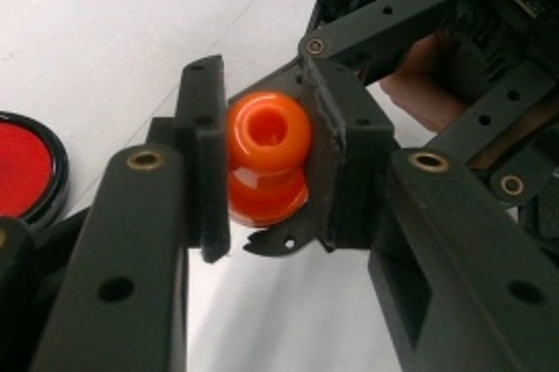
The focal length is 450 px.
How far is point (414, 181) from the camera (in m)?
0.071
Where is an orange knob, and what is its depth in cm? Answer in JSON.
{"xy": [266, 120], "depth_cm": 10.4}
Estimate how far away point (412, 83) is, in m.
0.173
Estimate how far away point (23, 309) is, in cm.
6.0
